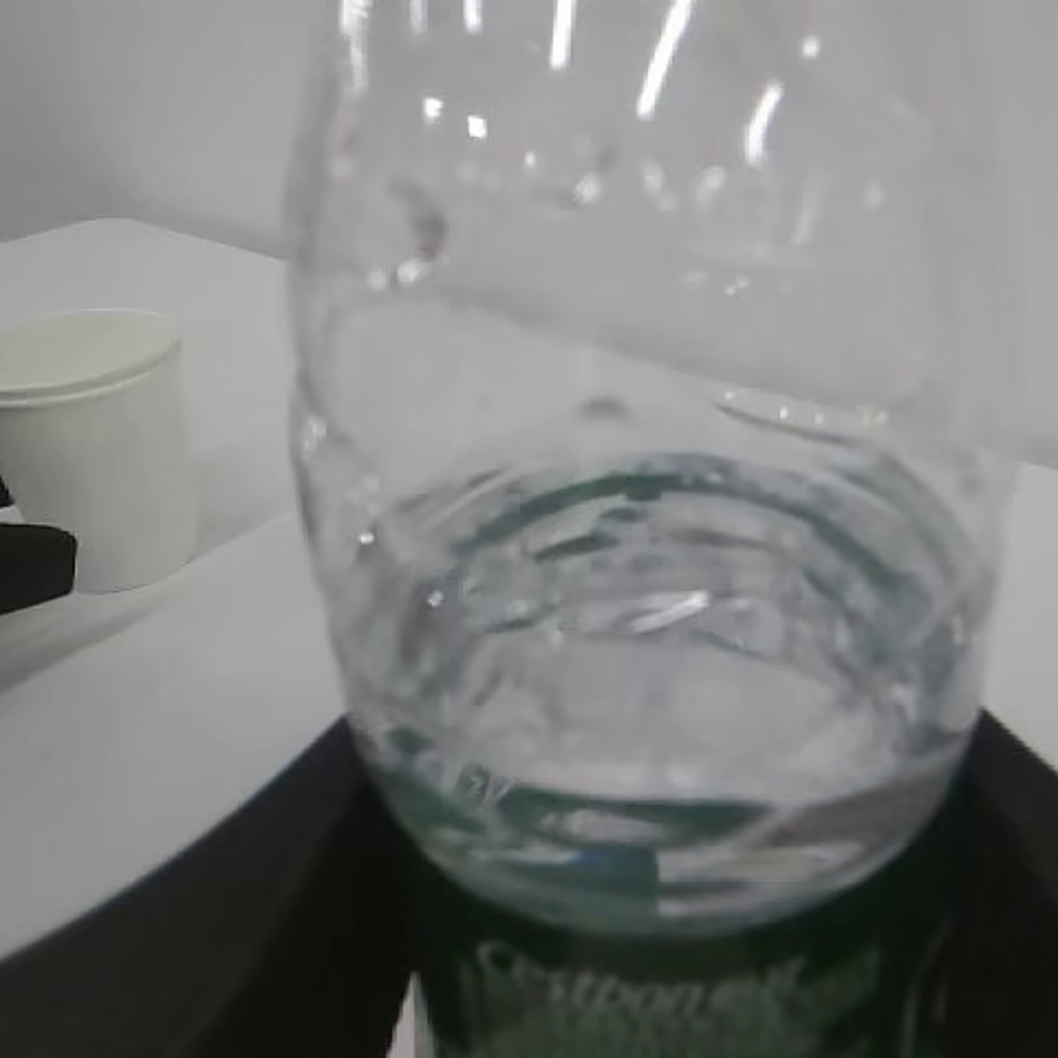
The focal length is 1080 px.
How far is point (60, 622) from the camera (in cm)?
39.3
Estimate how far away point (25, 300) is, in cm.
67.2
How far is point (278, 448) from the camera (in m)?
0.501
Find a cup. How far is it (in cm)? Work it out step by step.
Position in the image: (78, 452)
Opposite edges: (63, 314), (92, 590)
Span in the image = √((92 - 63)² + (590 - 314)²) = 278 px
True span ≈ 10.2 cm
Depth = focal length · true span / span in the image = 1080 · 10.2 / 278 = 39.6 cm
